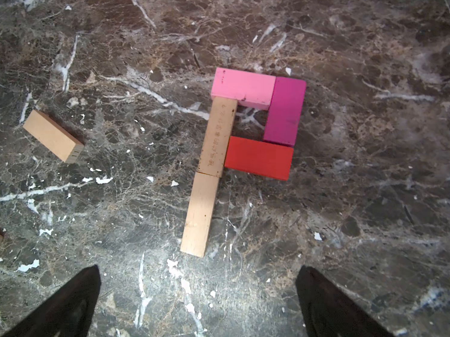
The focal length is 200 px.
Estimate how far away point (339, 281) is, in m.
0.187
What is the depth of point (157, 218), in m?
0.222
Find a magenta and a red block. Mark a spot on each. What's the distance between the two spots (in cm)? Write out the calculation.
Magenta: at (283, 113), depth ≈ 19.4 cm
Red block: at (258, 157), depth ≈ 19.4 cm
Offset in the image plane ≈ 4.6 cm
Depth offset = 19.4 - 19.4 = 0.0 cm
Distance = sqrt(offset in the image plane^2 + depth offset^2) = sqrt(4.6^2 + 0.0^2) = 4.6 cm
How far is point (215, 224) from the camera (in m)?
0.210
